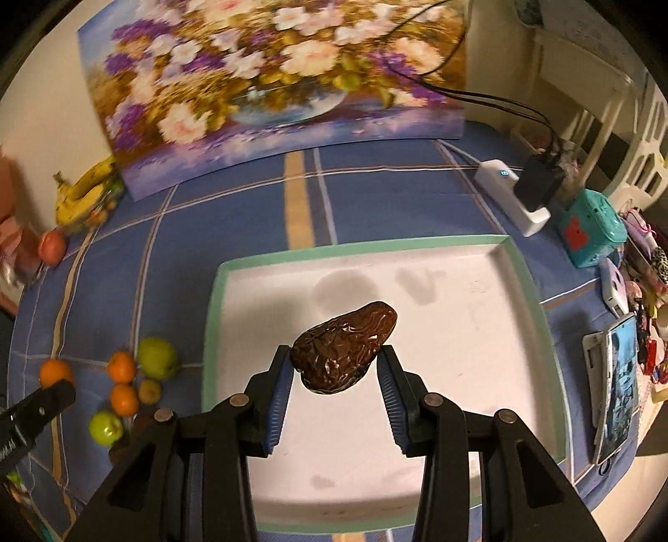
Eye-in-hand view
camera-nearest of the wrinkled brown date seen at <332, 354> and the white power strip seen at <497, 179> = the wrinkled brown date
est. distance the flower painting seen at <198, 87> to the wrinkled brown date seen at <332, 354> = 37 cm
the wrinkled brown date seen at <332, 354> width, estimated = 3 cm
